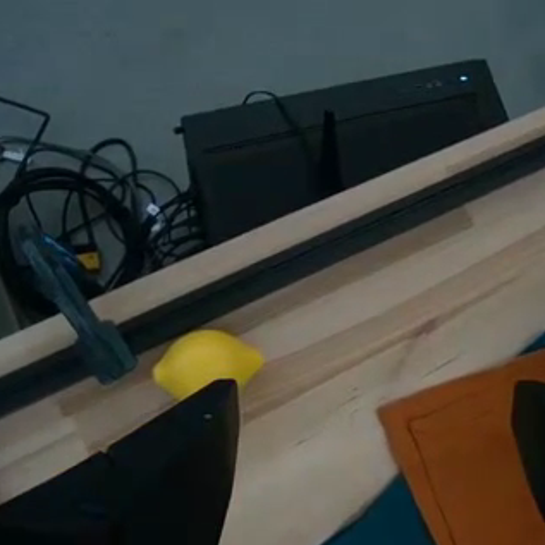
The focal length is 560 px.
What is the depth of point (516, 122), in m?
0.400
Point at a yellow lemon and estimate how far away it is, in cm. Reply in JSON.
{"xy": [208, 358], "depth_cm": 31.2}
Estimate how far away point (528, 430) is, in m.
0.100
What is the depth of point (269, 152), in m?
0.739
